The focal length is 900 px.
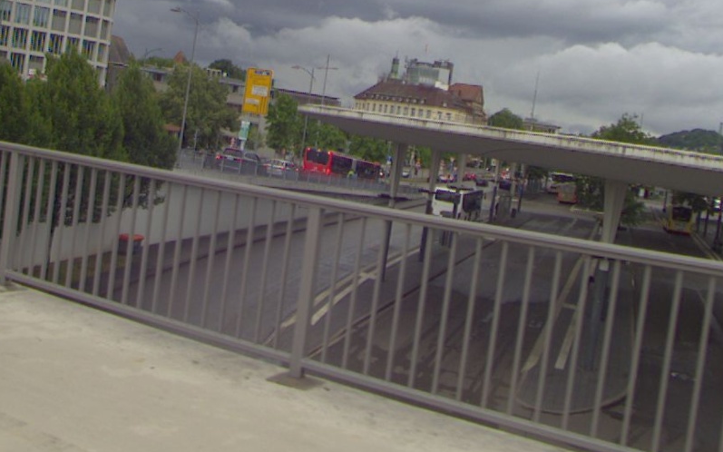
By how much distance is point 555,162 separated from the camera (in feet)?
94.3

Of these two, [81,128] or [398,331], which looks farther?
[398,331]

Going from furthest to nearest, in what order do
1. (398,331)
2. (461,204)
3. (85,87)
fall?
(461,204) > (398,331) > (85,87)

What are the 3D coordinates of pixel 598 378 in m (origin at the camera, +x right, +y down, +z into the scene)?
(8.03, 4.96, 32.32)

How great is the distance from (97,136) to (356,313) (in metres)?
12.8

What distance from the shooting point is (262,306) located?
118 ft

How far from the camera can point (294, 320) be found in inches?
1323

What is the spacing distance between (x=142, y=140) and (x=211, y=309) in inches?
289

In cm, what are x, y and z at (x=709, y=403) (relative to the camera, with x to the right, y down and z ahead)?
(1153, 561, 3196)

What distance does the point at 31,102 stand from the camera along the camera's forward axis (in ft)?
79.7

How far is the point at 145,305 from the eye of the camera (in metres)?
32.4

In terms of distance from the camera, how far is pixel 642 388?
32.7 meters

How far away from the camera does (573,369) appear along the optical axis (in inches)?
1289

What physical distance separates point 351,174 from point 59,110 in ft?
164

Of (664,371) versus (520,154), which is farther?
(664,371)

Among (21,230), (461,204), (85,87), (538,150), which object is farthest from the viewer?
(461,204)

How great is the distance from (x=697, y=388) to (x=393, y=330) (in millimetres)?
10925

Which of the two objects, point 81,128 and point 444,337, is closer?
point 81,128

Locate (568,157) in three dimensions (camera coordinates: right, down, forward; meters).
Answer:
(6.08, -2.00, 27.31)

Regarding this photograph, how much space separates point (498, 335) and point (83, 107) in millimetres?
18748

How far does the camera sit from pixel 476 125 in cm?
2980

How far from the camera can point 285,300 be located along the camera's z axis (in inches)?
1482

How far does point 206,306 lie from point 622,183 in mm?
15643
